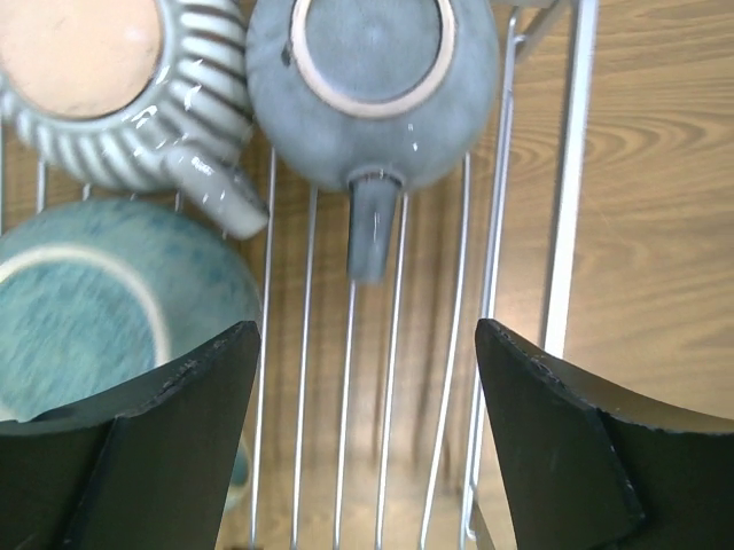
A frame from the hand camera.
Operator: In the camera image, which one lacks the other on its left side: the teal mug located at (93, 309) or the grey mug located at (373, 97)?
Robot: the teal mug
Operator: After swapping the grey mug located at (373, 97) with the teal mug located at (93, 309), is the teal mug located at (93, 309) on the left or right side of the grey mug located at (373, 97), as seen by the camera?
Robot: right
